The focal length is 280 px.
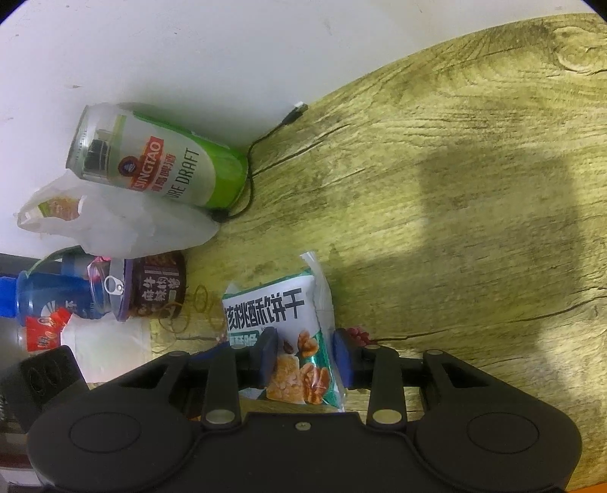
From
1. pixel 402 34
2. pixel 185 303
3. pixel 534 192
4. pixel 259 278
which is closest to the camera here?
pixel 534 192

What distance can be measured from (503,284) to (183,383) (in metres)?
0.143

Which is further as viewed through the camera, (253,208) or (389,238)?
(253,208)

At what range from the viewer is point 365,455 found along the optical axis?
46 millimetres

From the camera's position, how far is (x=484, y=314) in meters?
0.120

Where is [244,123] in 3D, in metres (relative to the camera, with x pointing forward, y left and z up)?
(0.230, 0.055, 0.129)

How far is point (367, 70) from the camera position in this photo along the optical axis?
0.574 ft

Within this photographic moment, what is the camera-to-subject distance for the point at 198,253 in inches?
12.08

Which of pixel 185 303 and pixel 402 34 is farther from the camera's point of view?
pixel 185 303

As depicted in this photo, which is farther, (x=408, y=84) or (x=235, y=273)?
(x=235, y=273)

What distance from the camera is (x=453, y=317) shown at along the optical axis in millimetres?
131

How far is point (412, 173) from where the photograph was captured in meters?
0.153

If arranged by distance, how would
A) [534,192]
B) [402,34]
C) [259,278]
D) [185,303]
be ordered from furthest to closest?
1. [185,303]
2. [259,278]
3. [402,34]
4. [534,192]

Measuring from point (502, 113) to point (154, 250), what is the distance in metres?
0.296

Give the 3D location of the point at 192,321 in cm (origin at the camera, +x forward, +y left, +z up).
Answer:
(30.5, 13.0, -6.4)

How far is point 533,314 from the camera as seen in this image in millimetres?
102

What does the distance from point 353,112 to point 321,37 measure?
0.203 feet

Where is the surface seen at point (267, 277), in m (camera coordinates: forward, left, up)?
(0.226, 0.030, -0.009)

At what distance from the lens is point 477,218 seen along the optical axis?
0.415 feet

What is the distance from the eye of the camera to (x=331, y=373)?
12.8cm

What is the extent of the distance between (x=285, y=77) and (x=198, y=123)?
90 mm

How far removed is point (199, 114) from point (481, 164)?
21.8 cm

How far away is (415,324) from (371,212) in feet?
0.237
